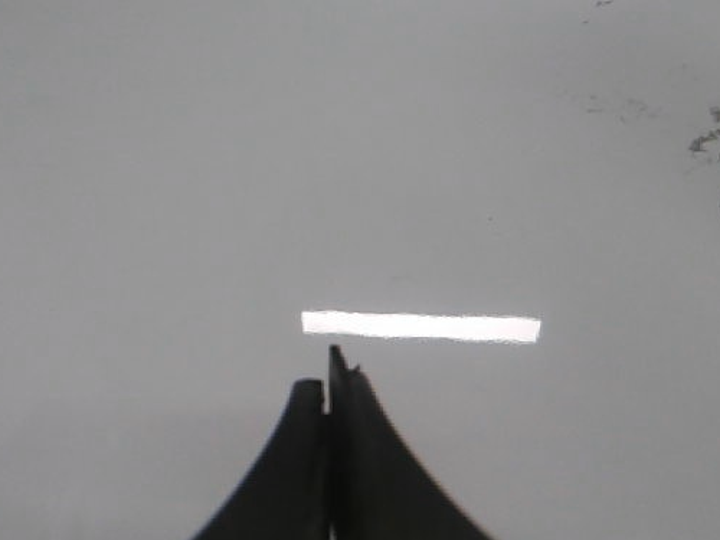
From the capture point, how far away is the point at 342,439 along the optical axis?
9.5cm

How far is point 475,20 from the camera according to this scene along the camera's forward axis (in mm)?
366

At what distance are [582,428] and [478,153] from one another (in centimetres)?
13.8

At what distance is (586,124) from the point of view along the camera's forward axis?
358mm

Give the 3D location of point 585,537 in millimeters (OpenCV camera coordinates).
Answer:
(100, 119, 330)

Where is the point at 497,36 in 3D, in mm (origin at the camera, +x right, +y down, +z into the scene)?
(70, -120, 365)

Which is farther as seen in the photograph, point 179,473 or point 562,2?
point 562,2

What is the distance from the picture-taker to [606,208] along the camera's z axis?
352 millimetres

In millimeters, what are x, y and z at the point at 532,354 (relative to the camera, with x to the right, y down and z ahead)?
(80, 40, 341)

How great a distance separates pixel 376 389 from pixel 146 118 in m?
0.180

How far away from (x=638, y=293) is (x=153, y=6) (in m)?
0.285

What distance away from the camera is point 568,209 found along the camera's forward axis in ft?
1.153

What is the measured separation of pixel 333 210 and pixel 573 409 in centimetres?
14.6

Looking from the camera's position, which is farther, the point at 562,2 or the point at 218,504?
the point at 562,2

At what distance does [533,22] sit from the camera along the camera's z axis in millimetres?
366

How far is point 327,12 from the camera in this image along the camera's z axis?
0.366m

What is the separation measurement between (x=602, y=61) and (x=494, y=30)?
0.183 feet

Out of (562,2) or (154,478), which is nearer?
(154,478)

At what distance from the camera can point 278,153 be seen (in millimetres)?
355

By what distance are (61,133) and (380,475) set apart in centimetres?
32.9

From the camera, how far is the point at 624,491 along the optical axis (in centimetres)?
33.2
